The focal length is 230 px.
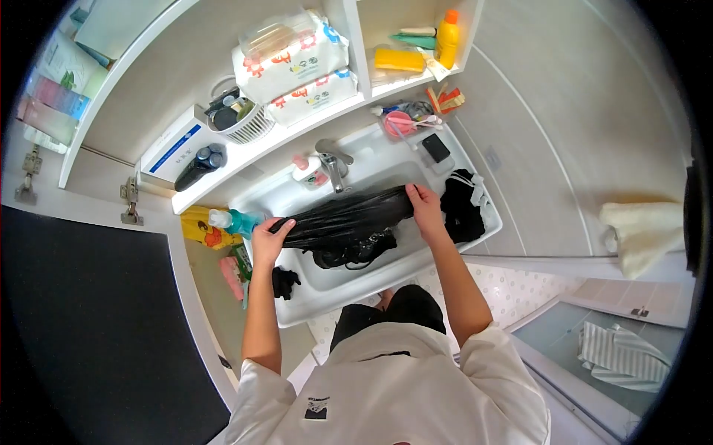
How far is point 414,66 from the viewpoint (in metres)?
0.352

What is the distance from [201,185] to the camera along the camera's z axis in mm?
428

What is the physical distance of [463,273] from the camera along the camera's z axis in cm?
41.4

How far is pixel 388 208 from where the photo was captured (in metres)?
0.519

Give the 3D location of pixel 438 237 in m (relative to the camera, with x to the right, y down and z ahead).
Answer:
(0.172, 0.038, 0.423)

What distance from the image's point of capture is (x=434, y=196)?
18.38 inches

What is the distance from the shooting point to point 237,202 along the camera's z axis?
2.382 ft

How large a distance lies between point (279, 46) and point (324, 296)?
661mm

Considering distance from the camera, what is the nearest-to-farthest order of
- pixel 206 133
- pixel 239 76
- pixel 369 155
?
pixel 239 76 → pixel 206 133 → pixel 369 155

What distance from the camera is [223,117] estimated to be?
344 mm

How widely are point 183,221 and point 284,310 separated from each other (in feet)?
1.516

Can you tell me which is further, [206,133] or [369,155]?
[369,155]

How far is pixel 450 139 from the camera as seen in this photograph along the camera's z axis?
66.6 centimetres

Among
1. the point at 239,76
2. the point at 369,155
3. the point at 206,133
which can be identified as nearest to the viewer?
the point at 239,76

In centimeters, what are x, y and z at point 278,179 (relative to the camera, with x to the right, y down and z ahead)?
(-22.9, -12.0, 70.1)

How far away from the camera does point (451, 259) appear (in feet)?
1.364

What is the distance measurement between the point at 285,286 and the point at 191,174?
1.477ft

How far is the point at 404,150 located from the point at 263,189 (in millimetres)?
491

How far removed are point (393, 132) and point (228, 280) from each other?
945mm

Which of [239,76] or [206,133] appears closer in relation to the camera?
[239,76]

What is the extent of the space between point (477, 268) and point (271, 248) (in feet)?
4.493

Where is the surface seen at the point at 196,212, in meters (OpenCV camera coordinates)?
(-0.519, -0.016, 0.652)

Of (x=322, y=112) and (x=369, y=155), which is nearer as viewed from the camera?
(x=322, y=112)
